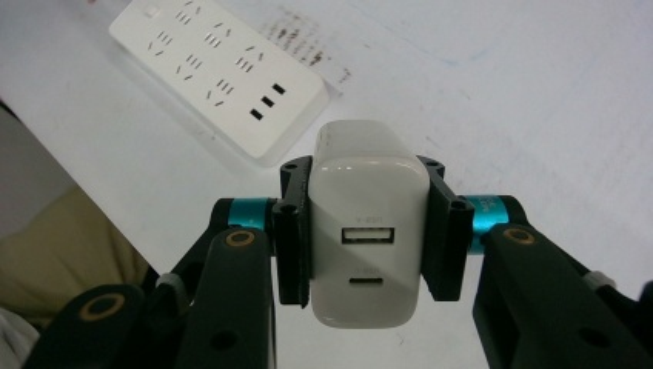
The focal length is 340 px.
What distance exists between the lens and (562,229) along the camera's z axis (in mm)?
244

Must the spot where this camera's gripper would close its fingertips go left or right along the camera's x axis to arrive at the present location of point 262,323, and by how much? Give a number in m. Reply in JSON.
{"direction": "left", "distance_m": 0.019}

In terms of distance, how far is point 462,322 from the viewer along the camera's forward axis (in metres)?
0.242

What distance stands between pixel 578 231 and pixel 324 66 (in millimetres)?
242

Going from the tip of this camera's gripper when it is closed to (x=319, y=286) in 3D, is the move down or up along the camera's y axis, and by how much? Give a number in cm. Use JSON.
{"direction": "down", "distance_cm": 2.3}

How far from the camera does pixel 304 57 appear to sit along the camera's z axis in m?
0.310

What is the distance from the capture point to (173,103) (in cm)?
32.2

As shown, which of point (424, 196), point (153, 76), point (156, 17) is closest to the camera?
point (424, 196)

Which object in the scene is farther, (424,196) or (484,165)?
(484,165)

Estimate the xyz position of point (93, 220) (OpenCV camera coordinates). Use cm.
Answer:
(-29.4, 4.6, 42.0)

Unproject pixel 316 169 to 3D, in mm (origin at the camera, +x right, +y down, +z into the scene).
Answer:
(-2, -4, 87)

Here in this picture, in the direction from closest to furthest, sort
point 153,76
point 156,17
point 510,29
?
point 510,29, point 156,17, point 153,76

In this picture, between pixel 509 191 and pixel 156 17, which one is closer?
pixel 509 191

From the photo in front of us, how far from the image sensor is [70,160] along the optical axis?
326mm

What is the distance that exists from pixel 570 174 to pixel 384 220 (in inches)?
9.23

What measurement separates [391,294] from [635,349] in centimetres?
5.8

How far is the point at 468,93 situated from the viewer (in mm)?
278

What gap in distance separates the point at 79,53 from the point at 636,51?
0.516 m

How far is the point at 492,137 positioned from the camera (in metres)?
0.267

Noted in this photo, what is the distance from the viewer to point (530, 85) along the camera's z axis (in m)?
0.271

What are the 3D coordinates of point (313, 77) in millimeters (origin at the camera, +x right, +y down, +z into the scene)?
(-10, -87, 273)

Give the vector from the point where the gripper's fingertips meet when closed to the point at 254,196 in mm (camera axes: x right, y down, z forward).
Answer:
(-70, 4, 177)

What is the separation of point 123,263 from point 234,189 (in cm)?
23.9

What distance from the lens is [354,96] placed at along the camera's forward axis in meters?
0.294

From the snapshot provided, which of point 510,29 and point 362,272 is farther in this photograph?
point 510,29

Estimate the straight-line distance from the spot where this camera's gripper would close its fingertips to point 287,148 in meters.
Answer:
0.184

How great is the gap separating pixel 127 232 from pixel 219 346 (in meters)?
0.303
